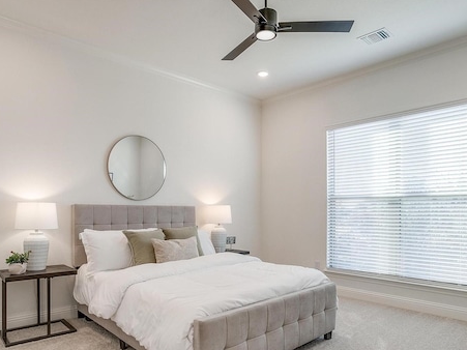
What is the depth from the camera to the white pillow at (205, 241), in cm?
427.0
